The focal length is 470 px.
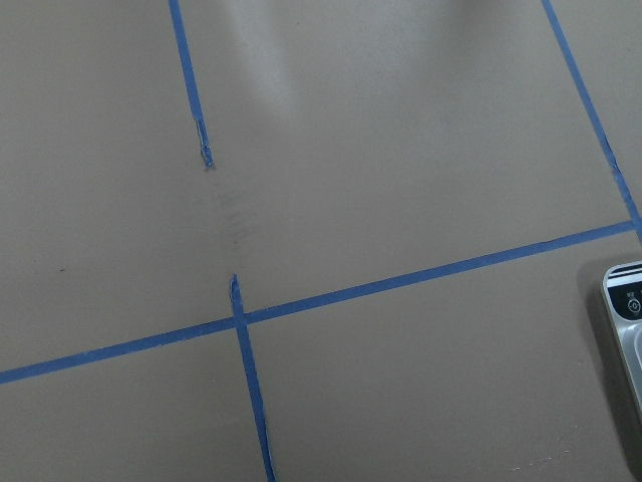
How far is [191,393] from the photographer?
0.403 metres

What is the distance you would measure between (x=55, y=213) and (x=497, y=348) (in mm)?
425

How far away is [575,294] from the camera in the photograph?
44.4 cm

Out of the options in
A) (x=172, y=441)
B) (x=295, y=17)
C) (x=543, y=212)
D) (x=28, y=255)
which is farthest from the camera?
(x=295, y=17)

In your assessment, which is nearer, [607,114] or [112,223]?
[112,223]

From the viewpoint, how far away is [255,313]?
16.59 inches

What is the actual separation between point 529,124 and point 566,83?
66 mm

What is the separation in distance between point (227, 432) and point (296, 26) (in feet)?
1.320

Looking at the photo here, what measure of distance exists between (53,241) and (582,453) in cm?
51.1

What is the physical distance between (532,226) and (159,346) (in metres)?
0.367

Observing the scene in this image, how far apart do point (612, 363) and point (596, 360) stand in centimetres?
1.6

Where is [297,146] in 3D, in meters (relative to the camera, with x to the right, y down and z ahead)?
(-0.024, -0.096, 0.459)

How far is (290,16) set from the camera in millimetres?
491

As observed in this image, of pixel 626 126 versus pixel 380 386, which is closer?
pixel 380 386

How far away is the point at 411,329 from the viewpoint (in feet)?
1.401

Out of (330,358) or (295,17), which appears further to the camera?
(295,17)

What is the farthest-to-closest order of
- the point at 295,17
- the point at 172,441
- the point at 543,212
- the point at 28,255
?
1. the point at 295,17
2. the point at 543,212
3. the point at 28,255
4. the point at 172,441

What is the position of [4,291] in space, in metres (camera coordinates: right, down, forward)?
(-0.281, 0.042, 0.412)

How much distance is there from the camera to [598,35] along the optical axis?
51.1 cm

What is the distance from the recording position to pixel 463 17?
1.654ft

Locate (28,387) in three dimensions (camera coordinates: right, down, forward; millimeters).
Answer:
(-249, 122, 395)

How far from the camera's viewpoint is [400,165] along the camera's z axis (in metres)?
0.462

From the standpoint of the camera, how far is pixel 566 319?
1.437ft
